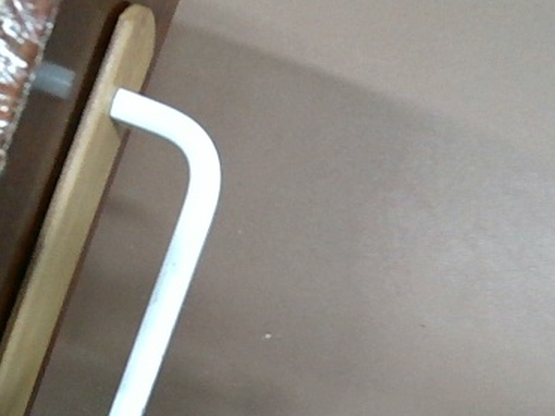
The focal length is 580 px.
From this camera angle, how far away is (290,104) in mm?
289

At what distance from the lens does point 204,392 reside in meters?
0.276

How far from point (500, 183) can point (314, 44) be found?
11.4cm

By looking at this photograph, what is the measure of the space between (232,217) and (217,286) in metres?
0.034

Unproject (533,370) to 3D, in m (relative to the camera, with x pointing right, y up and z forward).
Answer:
(0.125, -0.080, 0.275)

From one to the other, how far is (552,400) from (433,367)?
0.202ft

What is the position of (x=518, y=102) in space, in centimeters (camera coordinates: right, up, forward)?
(11.9, 5.2, 28.8)

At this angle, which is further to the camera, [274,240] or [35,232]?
[274,240]

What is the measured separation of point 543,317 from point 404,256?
2.96 inches

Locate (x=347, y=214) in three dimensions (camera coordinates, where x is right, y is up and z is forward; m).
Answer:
(0.034, -0.004, 0.284)

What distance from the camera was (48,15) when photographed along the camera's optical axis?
4.07 inches

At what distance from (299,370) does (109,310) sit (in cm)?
9.7

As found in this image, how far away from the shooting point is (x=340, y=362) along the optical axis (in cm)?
27.7

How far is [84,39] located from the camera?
0.398ft

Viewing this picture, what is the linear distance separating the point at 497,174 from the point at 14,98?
239mm

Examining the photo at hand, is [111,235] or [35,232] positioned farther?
[111,235]

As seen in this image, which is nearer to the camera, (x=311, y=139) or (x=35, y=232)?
(x=35, y=232)

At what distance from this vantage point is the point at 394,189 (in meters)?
0.285

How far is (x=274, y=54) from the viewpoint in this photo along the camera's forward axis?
0.291 meters

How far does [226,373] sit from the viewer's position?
0.907 feet

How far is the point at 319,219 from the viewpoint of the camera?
0.284 metres
